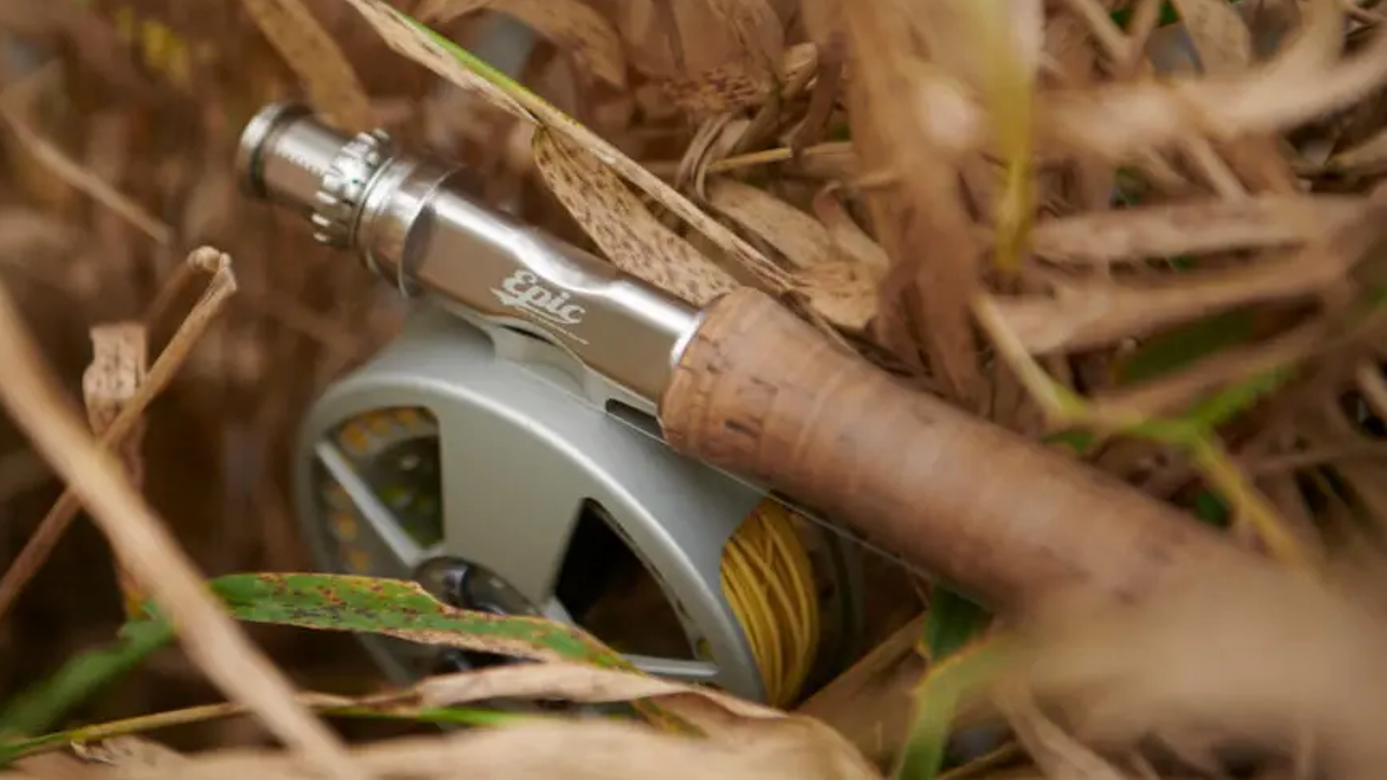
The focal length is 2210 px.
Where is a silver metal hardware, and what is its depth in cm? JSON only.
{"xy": [466, 250], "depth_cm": 42.3}
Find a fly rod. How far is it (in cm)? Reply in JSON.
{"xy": [740, 385], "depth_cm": 37.6}
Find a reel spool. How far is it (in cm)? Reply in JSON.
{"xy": [560, 518], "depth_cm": 42.4}
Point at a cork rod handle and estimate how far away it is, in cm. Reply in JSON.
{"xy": [916, 465], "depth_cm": 36.2}
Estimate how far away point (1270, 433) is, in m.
0.37
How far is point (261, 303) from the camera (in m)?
0.53
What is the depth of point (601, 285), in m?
0.40
